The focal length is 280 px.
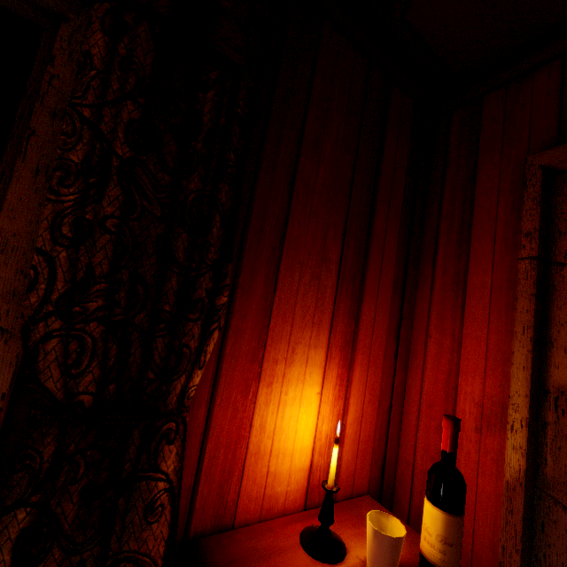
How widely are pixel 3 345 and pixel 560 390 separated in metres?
1.57

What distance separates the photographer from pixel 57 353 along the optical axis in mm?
577

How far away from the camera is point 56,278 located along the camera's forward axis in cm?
58

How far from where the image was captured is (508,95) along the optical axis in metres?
1.34

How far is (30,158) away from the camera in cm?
66

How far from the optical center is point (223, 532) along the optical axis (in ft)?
3.01

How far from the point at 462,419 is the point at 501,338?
38 centimetres

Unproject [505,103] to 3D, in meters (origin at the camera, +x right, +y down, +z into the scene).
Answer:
(1.05, -0.85, 1.34)

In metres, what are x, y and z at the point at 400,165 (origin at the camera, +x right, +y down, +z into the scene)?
(0.60, -0.61, 1.46)

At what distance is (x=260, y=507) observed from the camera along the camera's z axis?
39.0 inches

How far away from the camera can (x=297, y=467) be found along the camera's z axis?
1077 millimetres

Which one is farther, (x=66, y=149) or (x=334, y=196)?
(x=334, y=196)

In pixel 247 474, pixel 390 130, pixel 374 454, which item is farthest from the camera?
pixel 390 130

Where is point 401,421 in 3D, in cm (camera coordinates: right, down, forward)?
(59, 69, 142)

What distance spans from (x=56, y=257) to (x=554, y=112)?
1.82 metres

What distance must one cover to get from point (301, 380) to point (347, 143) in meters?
1.03

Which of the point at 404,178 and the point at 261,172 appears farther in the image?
the point at 404,178

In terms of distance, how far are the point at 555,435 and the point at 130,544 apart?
1.27 metres

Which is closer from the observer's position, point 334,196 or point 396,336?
point 334,196

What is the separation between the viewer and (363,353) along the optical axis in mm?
1285

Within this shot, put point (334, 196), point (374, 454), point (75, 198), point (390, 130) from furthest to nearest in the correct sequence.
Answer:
point (390, 130) → point (374, 454) → point (334, 196) → point (75, 198)

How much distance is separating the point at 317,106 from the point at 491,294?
3.55 ft

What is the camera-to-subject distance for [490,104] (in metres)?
1.40
